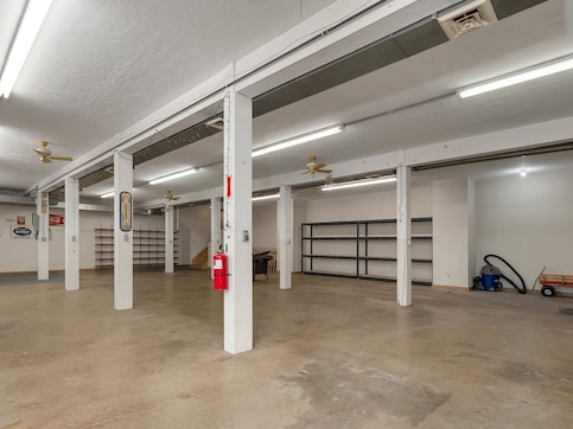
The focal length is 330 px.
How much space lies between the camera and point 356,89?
408 centimetres

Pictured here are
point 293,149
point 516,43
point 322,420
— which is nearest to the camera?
point 322,420

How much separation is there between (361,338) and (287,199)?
5498mm

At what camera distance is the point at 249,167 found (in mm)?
3722

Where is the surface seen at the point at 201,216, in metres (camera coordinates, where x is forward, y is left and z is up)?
(16.97, 4.49, -0.11)

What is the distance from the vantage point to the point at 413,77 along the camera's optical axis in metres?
3.83

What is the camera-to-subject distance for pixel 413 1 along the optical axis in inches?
91.1

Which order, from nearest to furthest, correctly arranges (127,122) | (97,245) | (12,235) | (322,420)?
(322,420)
(127,122)
(12,235)
(97,245)

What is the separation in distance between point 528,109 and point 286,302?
200 inches

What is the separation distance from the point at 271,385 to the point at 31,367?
93.2 inches

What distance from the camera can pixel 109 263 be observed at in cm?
1459

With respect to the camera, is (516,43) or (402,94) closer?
(516,43)

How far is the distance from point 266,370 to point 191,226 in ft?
47.0

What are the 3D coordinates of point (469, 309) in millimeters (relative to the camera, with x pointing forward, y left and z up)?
(6263, -3409, -1801)

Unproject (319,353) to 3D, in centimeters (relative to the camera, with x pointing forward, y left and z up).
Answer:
(359, -36, -154)

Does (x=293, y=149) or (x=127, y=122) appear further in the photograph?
(x=293, y=149)

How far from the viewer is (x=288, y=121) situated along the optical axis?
5127 mm

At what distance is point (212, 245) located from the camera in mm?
11643

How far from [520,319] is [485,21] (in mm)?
4991

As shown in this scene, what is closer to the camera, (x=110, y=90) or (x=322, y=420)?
(x=322, y=420)

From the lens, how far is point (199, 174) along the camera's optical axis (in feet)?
29.9

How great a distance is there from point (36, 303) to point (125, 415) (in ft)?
18.1

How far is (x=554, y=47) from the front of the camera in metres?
3.37
